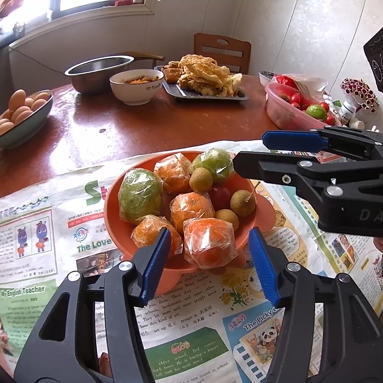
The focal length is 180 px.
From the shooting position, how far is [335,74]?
1.742 feet

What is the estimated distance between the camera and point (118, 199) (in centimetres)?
16.0

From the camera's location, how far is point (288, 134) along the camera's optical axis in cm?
13.6

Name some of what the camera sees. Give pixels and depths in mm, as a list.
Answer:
- oranges [209, 243]: 114 mm
- smooth matt orange plastic bowl [111, 206]: 160 mm

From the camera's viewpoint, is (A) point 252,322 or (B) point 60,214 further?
(B) point 60,214

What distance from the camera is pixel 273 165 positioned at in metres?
0.097

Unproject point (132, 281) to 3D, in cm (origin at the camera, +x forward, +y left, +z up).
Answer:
(7.4, 2.8, -4.1)

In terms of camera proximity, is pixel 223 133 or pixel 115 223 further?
pixel 223 133

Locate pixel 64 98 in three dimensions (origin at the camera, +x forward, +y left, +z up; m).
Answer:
(0.352, 0.347, 0.244)

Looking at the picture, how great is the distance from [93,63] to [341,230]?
1.994ft

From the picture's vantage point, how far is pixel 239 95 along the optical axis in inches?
16.17

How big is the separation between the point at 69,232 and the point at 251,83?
2.218 feet

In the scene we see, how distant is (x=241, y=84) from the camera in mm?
515

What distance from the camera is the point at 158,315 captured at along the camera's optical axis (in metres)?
0.127

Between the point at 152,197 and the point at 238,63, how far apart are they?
3.970 feet

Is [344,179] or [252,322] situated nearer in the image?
[344,179]

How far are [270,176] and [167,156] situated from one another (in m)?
0.142

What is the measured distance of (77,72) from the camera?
1.131 feet
